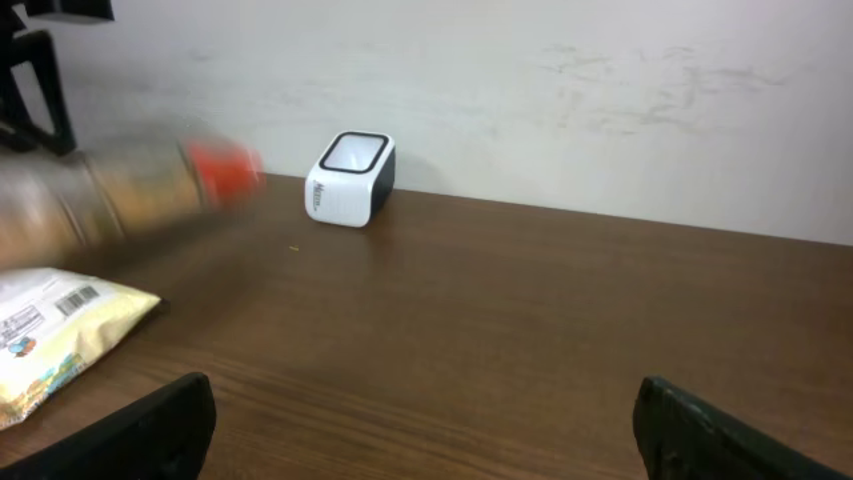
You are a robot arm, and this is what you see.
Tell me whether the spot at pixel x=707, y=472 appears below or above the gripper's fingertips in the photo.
Below
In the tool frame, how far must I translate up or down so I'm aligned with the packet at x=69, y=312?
Down by 10.9 cm
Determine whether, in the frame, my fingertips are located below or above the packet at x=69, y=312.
Below
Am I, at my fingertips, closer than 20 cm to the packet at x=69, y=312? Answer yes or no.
No
